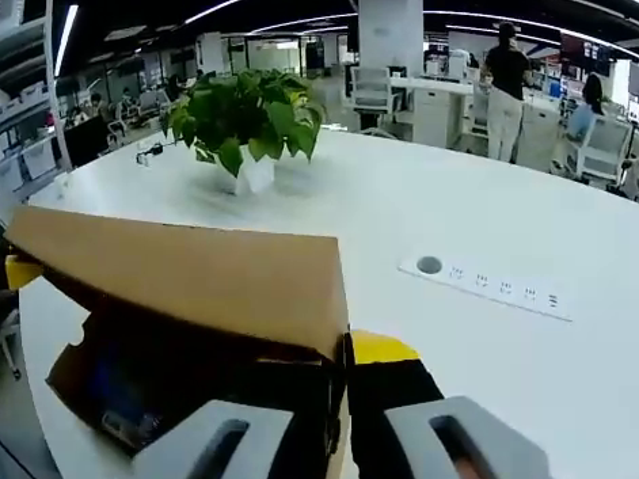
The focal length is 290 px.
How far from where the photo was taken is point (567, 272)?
0.353 meters

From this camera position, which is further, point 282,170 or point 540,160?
point 540,160

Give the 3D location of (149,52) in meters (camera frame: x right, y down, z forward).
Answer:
(-3.773, -3.846, 4.361)

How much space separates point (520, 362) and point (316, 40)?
6175mm

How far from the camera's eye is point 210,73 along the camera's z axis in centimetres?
54.3

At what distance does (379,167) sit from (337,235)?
32.7 cm

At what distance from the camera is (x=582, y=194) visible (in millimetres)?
547

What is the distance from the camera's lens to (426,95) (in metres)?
2.523

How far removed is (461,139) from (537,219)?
2.773 metres

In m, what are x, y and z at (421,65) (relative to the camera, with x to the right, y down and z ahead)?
(1.917, -3.273, 4.456)

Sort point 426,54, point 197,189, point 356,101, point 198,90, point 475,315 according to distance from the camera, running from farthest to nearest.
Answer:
point 426,54, point 356,101, point 197,189, point 198,90, point 475,315

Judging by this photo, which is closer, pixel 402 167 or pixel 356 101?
pixel 402 167

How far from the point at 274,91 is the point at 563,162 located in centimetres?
252.7

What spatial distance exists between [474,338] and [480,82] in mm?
2692

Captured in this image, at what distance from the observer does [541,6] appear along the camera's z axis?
2481 millimetres

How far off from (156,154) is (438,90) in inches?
102.75

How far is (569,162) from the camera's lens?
1596mm

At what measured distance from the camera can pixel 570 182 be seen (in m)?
0.611

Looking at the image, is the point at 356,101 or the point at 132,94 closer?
the point at 356,101

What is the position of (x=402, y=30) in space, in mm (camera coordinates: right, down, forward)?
(1452, -3723, 3969)

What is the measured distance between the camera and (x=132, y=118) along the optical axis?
4398 mm

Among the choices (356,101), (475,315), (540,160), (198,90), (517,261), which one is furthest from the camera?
(356,101)

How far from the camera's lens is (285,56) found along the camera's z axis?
5001 mm
